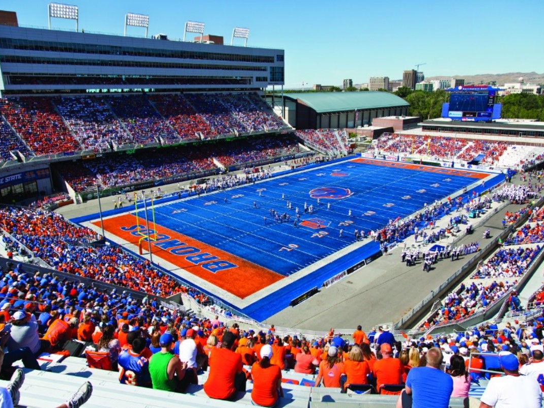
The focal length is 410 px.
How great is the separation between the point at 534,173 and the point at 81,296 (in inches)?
2020

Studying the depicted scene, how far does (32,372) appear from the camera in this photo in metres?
5.15

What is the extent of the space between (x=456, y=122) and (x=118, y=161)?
52170 mm

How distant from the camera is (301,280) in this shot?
78.2 ft

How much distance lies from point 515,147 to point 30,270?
199 feet

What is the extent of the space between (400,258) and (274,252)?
8351 millimetres

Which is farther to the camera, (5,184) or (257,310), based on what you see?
(5,184)

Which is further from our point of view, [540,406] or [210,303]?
[210,303]

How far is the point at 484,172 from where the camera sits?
52.9 metres

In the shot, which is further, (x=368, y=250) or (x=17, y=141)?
(x=17, y=141)

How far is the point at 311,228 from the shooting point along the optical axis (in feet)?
107

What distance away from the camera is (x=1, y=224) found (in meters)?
24.5

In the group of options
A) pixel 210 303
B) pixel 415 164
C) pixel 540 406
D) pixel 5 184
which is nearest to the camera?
pixel 540 406

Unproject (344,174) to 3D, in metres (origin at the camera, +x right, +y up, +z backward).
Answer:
(9.46, 3.87, -53.15)

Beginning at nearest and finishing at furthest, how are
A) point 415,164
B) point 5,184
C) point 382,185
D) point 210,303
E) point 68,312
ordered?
point 68,312 < point 210,303 < point 5,184 < point 382,185 < point 415,164

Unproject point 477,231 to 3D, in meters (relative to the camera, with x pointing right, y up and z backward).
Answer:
(15.14, -2.04, -30.19)

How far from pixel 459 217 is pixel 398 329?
18055mm

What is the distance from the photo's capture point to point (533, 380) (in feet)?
15.0

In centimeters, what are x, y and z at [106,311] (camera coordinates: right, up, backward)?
(-498, -323, -1218)

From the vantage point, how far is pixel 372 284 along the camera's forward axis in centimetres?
2310

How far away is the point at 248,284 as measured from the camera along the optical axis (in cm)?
2363

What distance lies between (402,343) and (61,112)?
47926 millimetres

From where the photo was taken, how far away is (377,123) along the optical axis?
7838 cm
